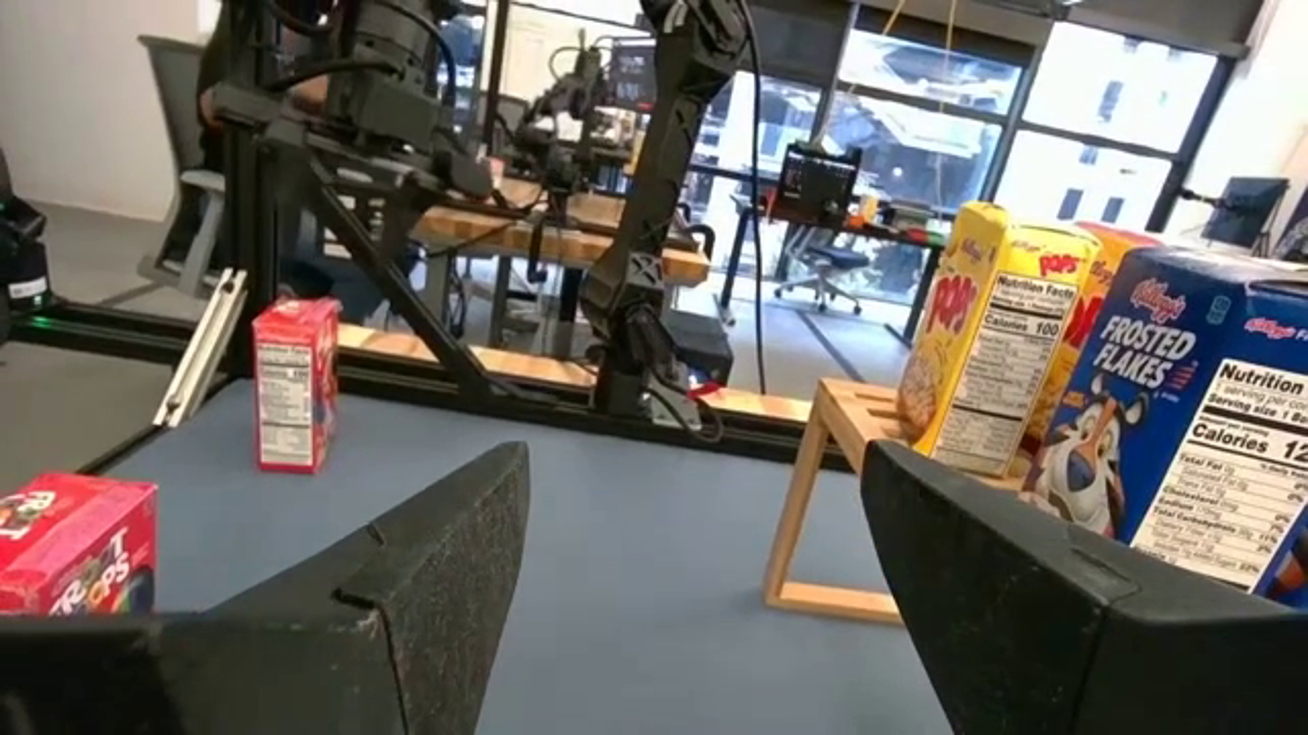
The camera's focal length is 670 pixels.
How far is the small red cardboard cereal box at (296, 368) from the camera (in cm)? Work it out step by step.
Real size ≈ 12.8 cm
Opposite edges: (296, 301), (296, 470)
Apparent size = 470 − 301 = 169 px
Depth = focal length × real size / apparent size = 670 × 12.8 / 169 = 50.7 cm
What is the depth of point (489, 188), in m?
0.517
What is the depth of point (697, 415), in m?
0.690
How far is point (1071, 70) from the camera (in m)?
4.179
